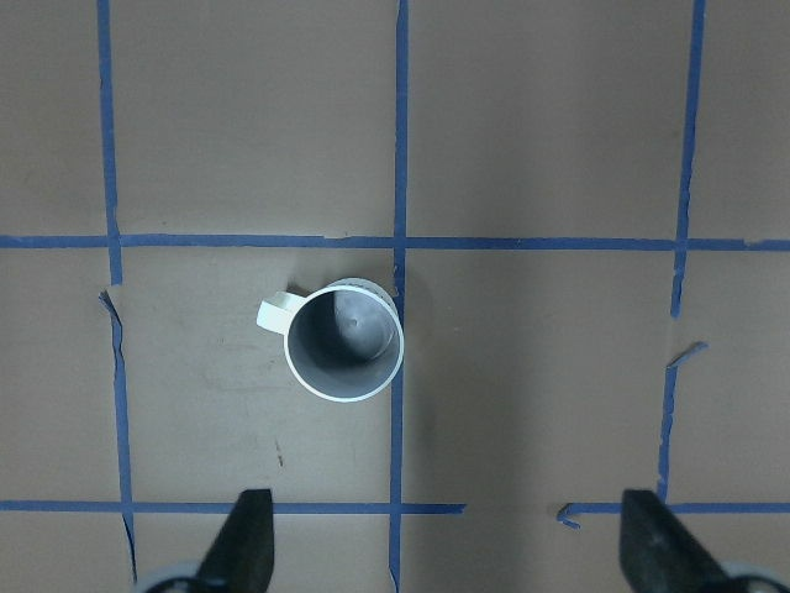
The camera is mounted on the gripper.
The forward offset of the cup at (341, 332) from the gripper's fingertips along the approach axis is 329mm.
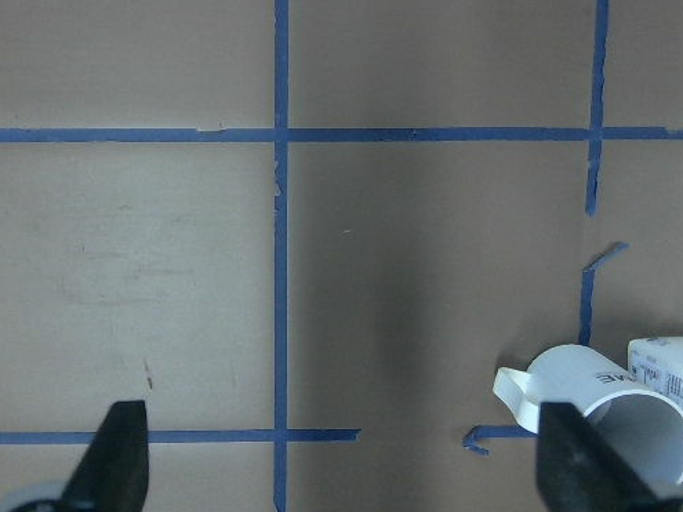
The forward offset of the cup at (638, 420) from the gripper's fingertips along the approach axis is 289mm.
